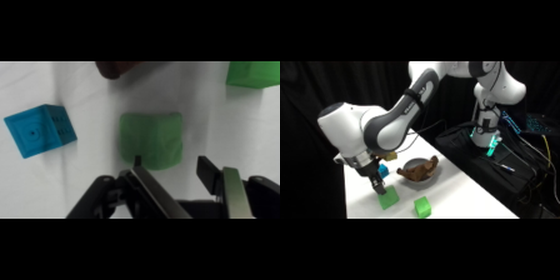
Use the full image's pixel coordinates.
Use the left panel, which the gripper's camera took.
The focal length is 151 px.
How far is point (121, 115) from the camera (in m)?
0.237
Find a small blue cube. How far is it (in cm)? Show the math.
Pixel: (39, 129)
Edges: (33, 109), (47, 150)
Span in pixels = √((47 - 33)² + (150 - 109)²) = 43 px
Actual span ≈ 5.5 cm
Depth = focal length × actual span / span in pixels = 151 × 5.5 / 43 = 19.3 cm
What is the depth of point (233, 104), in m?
0.248
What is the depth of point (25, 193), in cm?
26.2
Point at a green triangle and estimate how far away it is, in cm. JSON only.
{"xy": [151, 139], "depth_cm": 21.3}
